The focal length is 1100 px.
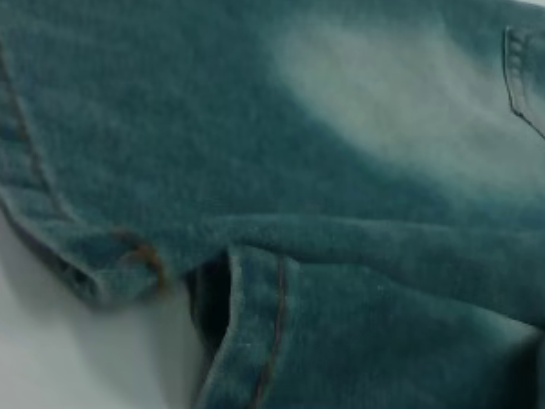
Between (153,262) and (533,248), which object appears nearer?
(153,262)

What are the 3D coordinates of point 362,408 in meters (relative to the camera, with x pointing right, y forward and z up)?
(0.022, 0.270, -0.050)

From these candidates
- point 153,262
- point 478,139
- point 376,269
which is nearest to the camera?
point 153,262

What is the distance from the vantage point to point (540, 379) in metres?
0.291

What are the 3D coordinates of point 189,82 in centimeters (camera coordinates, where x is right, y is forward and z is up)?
(-2.6, 35.0, 3.8)

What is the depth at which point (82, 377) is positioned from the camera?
0.243 metres

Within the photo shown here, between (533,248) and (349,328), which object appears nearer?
(349,328)

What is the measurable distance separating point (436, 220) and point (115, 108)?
11.6 centimetres

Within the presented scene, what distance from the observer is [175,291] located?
27.7 cm

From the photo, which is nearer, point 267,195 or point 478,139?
point 267,195

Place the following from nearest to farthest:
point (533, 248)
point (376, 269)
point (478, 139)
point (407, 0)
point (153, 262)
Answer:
point (153, 262) < point (376, 269) < point (533, 248) < point (478, 139) < point (407, 0)

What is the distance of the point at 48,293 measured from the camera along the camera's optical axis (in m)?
0.256

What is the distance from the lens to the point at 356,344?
27.6 cm

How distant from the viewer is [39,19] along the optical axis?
329 millimetres

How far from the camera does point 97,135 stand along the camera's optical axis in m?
0.306

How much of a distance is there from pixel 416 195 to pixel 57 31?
0.129m

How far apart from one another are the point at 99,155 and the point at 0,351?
0.079 m

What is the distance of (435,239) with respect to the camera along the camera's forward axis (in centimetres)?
30.5

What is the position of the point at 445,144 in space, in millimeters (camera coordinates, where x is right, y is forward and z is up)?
(64, 410, 22)

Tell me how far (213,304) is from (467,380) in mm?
76

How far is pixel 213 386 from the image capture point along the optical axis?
0.817ft

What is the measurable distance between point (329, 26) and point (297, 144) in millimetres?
86

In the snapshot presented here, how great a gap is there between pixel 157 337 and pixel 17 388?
4.2 cm
